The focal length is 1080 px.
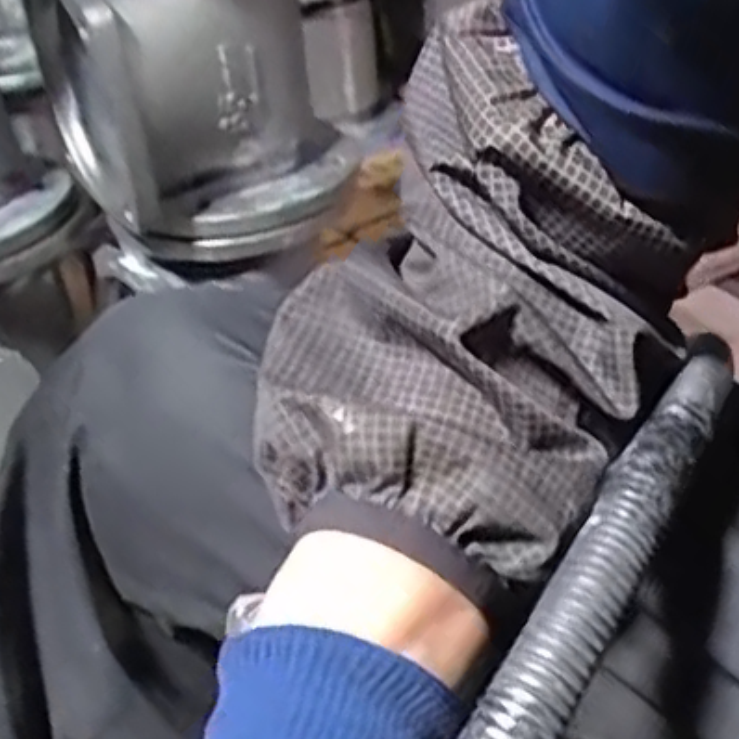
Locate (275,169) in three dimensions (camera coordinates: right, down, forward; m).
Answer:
(-0.064, -0.137, 0.744)

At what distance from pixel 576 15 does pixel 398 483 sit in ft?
0.43

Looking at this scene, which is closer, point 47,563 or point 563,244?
point 563,244

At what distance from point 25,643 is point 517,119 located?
281 millimetres

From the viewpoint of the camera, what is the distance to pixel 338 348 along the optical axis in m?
0.33

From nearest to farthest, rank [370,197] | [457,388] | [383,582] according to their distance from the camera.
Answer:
[383,582]
[457,388]
[370,197]

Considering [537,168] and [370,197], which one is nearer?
[537,168]

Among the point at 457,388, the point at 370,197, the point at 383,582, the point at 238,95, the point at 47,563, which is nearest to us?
the point at 383,582

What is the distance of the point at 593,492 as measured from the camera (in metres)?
0.30

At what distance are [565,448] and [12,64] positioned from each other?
2.428 feet

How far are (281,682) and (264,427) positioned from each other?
0.272 feet

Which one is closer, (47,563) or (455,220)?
(455,220)

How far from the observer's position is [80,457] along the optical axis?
371 mm

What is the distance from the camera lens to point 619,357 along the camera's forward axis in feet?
1.05

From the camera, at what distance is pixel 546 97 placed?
311mm

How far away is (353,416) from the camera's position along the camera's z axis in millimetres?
292

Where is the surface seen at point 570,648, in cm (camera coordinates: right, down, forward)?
(4.9, 6.8, 25.8)

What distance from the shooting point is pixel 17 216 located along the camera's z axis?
0.72m

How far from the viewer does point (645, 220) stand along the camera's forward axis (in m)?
0.31

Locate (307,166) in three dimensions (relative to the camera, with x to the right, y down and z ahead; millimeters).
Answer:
(-43, -141, 752)

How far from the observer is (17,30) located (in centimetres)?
94.7

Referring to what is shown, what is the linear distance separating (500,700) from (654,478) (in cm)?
8.1

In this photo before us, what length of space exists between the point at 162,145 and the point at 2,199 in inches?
5.29
